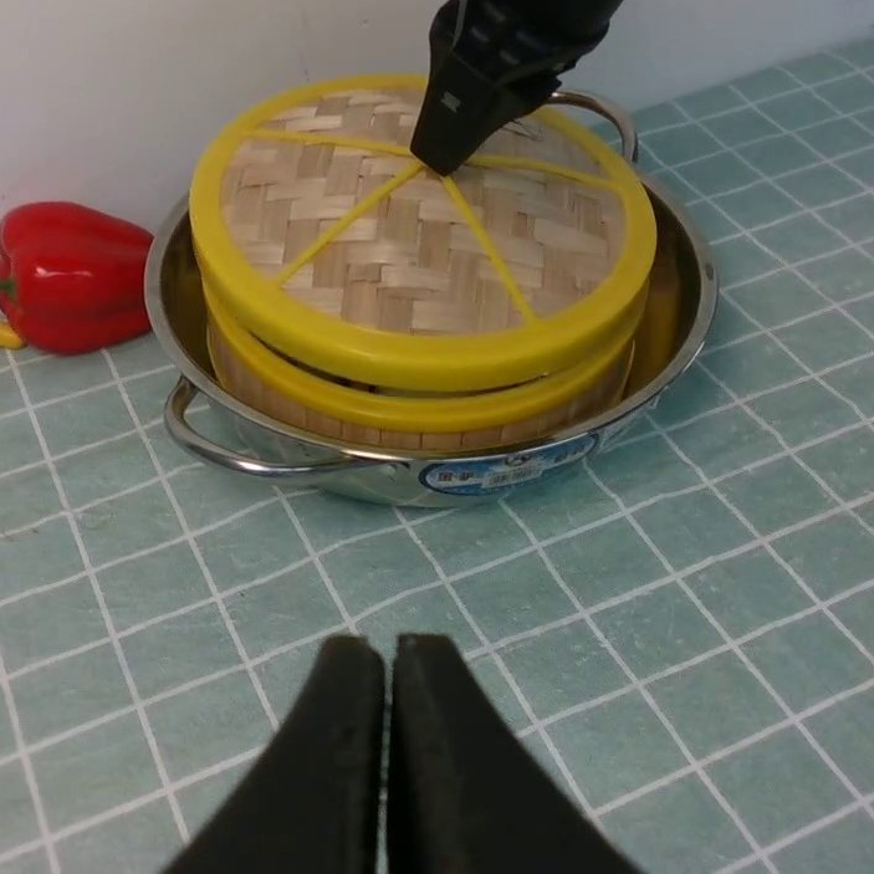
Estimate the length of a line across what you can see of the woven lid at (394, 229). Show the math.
Physical size ~ 21.1 cm
Opposite edges: (193, 180), (641, 291)
Size in the image = sqrt((641 - 193)**2 + (291 - 180)**2) = 462 px
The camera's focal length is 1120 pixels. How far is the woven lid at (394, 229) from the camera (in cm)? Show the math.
Depth = focal length * physical size / size in the image = 1120 * 21.1 / 462 = 51.2 cm
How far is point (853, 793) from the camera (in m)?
0.43
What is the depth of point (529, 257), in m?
0.50
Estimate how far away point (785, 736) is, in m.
0.45
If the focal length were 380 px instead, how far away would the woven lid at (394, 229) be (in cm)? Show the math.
Depth = focal length * physical size / size in the image = 380 * 21.1 / 462 = 17.4 cm
